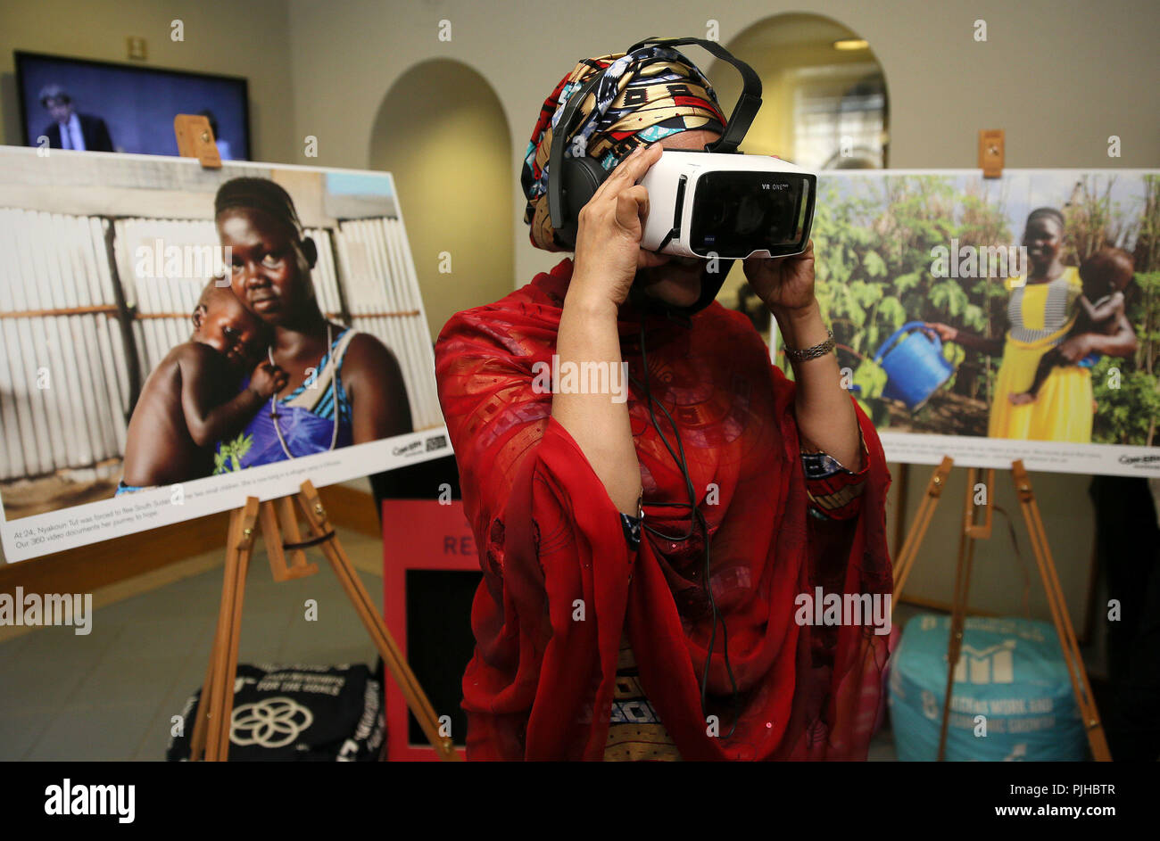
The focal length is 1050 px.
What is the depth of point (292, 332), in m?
1.71
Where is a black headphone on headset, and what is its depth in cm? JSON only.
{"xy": [592, 173], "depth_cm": 110.6}
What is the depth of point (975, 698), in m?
1.94
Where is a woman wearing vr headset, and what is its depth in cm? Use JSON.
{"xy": [657, 477], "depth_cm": 111.7}
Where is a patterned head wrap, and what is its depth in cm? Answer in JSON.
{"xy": [617, 119], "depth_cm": 109.1}
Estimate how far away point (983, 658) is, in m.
2.03
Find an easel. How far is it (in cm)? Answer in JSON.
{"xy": [275, 545], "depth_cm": 168.1}
